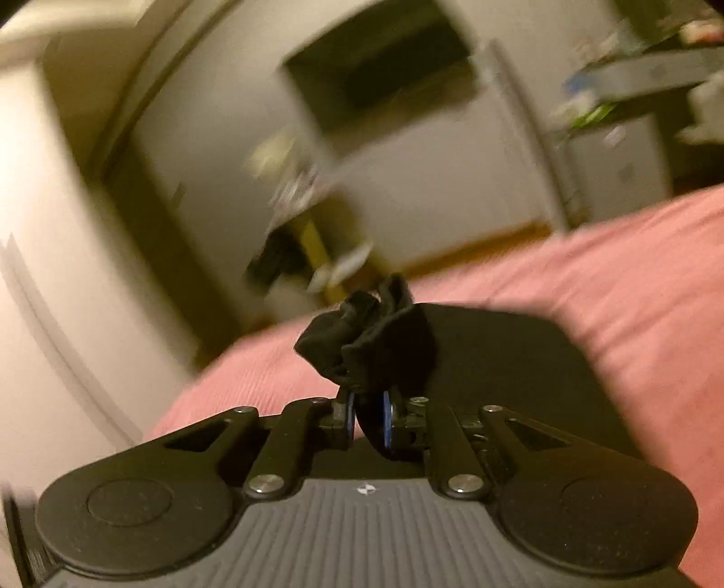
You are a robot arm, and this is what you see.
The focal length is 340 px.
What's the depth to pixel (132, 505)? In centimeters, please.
4.1 centimeters
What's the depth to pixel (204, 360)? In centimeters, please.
267.2 centimeters
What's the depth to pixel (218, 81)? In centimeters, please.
172.7 centimeters
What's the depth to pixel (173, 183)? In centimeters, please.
226.3 centimeters
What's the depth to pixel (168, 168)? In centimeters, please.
220.1 centimeters
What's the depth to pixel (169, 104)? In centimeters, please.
189.2 centimeters
